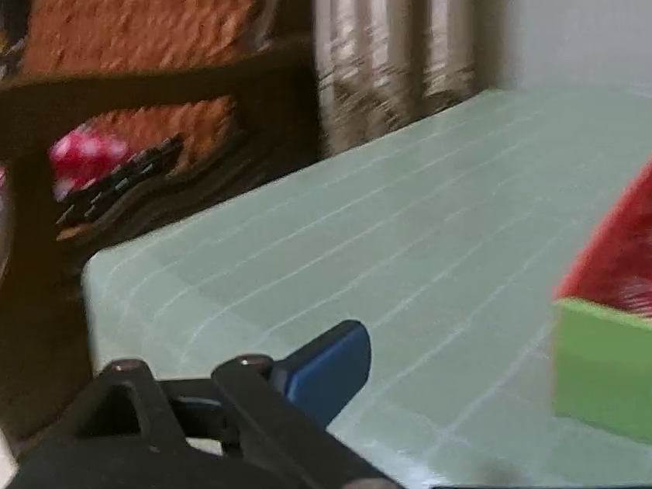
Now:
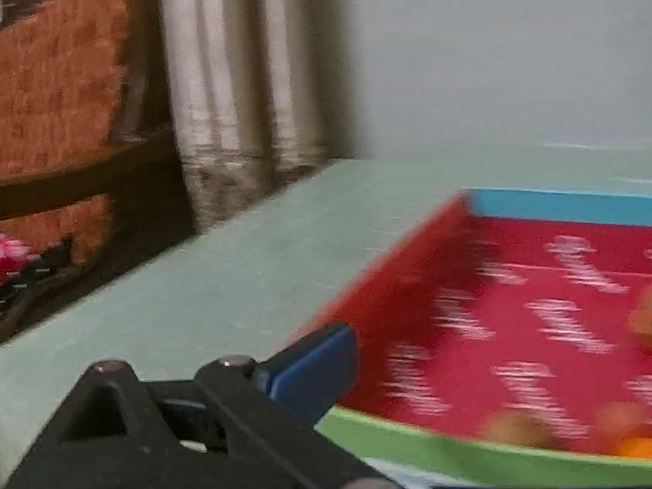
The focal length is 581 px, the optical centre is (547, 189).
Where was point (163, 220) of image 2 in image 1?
[286, 132]
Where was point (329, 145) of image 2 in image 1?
[477, 72]
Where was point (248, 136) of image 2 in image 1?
[398, 54]
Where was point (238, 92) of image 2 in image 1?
[393, 9]
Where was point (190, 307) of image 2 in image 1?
[365, 217]
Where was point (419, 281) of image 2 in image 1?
[643, 214]
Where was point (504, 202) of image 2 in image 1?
out of view
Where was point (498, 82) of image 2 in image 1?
out of view
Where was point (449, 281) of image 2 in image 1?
out of view
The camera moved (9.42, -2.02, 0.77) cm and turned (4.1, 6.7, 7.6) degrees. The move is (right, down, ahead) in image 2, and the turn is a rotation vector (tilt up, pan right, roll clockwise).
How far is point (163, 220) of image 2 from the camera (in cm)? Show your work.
Match in image 1: (286, 132)
Lens distortion: too large to triangulate
Depth by eye ≈ 68.9 cm
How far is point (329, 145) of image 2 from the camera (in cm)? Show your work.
Match in image 1: (477, 72)
Lens distortion: too large to triangulate
Depth by eye ≈ 76.3 cm
